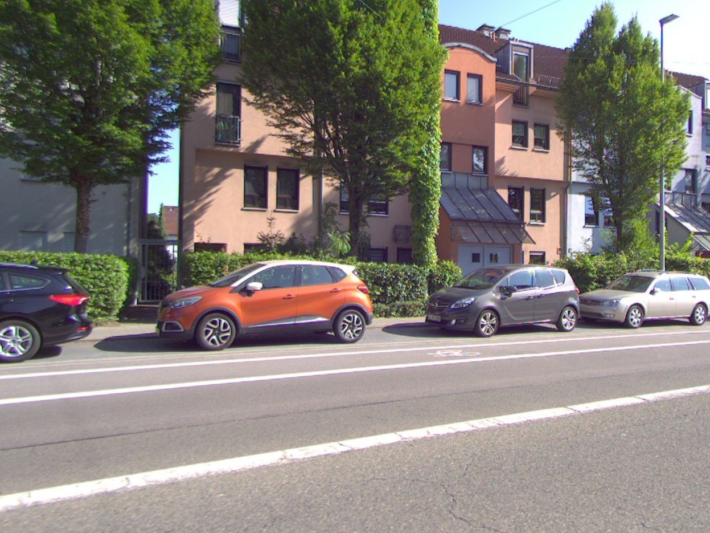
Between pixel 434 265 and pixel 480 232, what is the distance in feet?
12.0

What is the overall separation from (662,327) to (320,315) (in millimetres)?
8783

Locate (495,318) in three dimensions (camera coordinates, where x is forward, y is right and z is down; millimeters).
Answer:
(12692, 3234, 1156)

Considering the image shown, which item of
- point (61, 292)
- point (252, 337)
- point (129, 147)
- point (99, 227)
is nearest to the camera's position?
point (61, 292)

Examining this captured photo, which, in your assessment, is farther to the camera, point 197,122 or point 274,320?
point 197,122

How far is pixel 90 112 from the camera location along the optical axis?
536 inches

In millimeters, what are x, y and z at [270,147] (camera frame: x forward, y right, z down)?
(20120, -2948, -4040)

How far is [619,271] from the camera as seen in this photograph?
19.2 metres

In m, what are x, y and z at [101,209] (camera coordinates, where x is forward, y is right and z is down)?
(18.51, -7.98, -1.74)

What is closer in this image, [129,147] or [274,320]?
[274,320]

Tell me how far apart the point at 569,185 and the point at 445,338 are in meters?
16.0

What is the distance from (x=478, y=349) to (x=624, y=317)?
6937 mm

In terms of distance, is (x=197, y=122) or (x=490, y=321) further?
(x=197, y=122)

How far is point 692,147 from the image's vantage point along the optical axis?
25543 mm

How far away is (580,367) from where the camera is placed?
7.55 metres

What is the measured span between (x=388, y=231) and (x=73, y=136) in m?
12.0

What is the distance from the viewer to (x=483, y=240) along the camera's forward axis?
65.5 ft

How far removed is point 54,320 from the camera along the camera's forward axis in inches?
365

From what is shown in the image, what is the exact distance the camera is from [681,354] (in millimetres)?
8817

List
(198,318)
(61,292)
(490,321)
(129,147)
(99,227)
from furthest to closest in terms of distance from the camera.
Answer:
(99,227)
(129,147)
(490,321)
(198,318)
(61,292)

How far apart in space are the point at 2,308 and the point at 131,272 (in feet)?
26.7

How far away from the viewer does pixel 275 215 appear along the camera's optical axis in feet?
67.1

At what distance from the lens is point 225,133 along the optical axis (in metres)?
19.8
